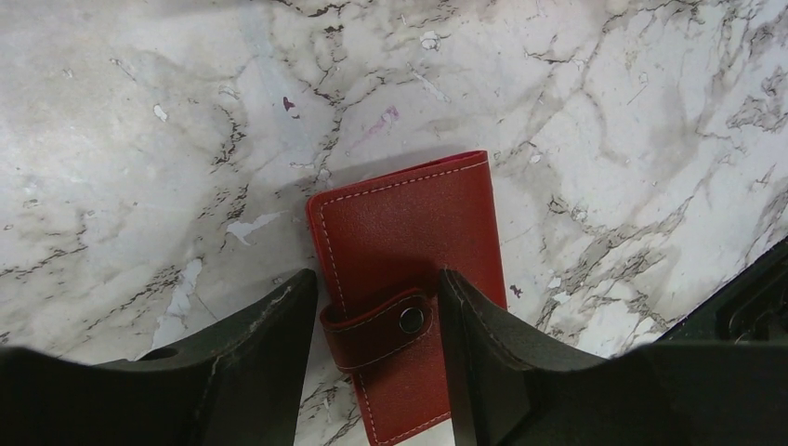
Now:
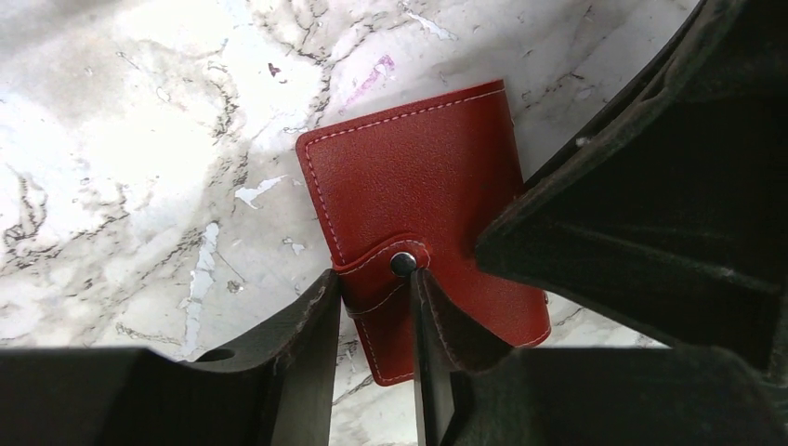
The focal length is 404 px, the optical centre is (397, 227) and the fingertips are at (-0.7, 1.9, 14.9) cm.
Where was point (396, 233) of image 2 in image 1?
[404, 288]
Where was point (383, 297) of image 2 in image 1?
[386, 351]
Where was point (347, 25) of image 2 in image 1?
[362, 74]
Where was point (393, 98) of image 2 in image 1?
[395, 146]
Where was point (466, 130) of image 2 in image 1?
[459, 196]
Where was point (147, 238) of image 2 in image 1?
[106, 277]
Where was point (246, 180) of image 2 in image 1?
[242, 214]
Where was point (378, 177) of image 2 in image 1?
[386, 236]
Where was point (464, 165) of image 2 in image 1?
[456, 228]
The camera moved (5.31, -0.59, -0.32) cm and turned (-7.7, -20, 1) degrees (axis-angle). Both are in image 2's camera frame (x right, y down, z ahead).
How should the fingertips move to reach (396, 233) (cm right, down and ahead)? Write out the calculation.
In image 1: (404, 288)
Lens distortion: small
Without the rotation = (404, 288) rotated by (7.7, 20, -1) degrees = (552, 234)
Parallax in x = 552 − 396 = 156 px
Pixels from centre = 552 − 397 = 155 px
Depth = (focal length × move right − pixels from centre × move ahead) ÷ parallax = (404 × 5.31 − 155 × (-0.32)) ÷ 156 = (2145.24 − (-49.6)) ÷ 156 = 2194.84 ÷ 156 = 14.1 cm
Right of the camera = (x − centre x) × depth ÷ focal length = (396 − 397) × 14.1 ÷ 404 = 0.0 cm
Down from the camera = (y − centre y) × depth ÷ focal length = (233 − 227) × 14.1 ÷ 404 = 0.2 cm
Offset = (right, down, depth) − fingertips = (0.0, 0.2, 14.1) − (-0.7, 1.9, 14.9) = (0.7, -1.7, -0.8) cm
Would the fingertips close on that exact spot? maybe
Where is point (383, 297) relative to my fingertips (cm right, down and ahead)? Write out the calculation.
In image 1: (386, 351)
Lens distortion: small
Without the rotation = (386, 351) rotated by (7.7, 20, -1) degrees = (532, 297)
Parallax in x = 532 − 383 = 149 px
Pixels from centre = 532 − 397 = 135 px
Depth = (focal length × move right − pixels from centre × move ahead) ÷ parallax = (404 × 5.31 − 135 × (-0.32)) ÷ 149 = (2145.24 − (-43.2)) ÷ 149 = 2188.44 ÷ 149 = 14.7 cm
Right of the camera = (x − centre x) × depth ÷ focal length = (383 − 397) × 14.7 ÷ 404 = -0.5 cm
Down from the camera = (y − centre y) × depth ÷ focal length = (297 − 227) × 14.7 ÷ 404 = 2.5 cm
Offset = (right, down, depth) − fingertips = (-0.5, 2.5, 14.7) − (-0.7, 1.9, 14.9) = (0.2, 0.6, -0.2) cm
Would the fingertips close on that exact spot? yes
